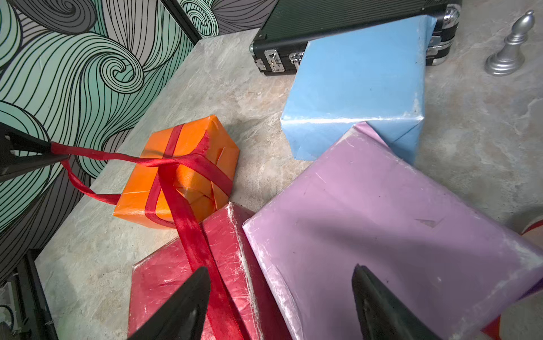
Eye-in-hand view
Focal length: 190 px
depth at the red ribbon at pixel (227, 323) = 0.14 m
up-down alignment to the red ribbon at pixel (227, 323), tool frame = down: 0.07 m
the red ribbon at pixel (227, 323) side-to-side offset = left: 0.04 m
